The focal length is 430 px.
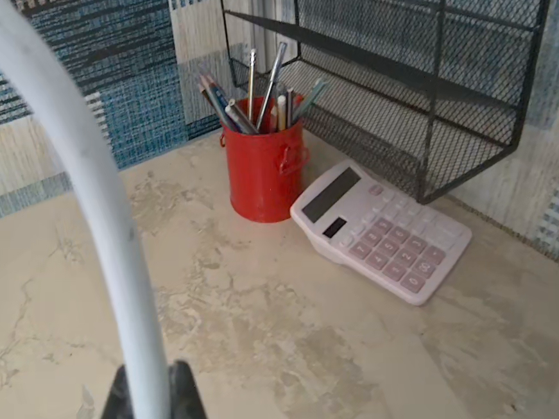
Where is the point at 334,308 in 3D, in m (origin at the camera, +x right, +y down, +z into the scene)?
(0.045, 0.086, 0.463)

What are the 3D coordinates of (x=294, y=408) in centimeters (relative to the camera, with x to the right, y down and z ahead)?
(0.5, 14.7, 38.9)

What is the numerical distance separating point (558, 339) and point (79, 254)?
465 mm

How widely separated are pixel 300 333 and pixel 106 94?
1.455 feet

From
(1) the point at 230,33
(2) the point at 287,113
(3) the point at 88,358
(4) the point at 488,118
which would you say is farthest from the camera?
(1) the point at 230,33

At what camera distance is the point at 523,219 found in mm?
545

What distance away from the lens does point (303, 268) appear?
0.499 m

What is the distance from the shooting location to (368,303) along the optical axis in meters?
0.468

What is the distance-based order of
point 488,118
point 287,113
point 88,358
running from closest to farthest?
1. point 88,358
2. point 287,113
3. point 488,118

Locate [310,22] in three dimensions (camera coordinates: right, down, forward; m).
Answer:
(0.041, -0.255, 0.645)

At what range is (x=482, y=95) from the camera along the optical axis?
0.497 metres

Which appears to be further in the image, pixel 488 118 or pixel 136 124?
pixel 136 124

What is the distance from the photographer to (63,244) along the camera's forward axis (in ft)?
1.700

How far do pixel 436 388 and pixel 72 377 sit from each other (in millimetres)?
307

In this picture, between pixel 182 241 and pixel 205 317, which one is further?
pixel 182 241

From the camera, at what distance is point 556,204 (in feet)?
1.687

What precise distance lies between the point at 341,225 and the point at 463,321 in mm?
127

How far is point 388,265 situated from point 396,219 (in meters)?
0.062

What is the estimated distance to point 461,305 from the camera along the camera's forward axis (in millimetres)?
471

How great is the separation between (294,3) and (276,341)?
45.5 centimetres

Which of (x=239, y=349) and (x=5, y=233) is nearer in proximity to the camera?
(x=239, y=349)

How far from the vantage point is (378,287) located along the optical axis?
1.584 ft

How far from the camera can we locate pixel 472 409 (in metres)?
0.401
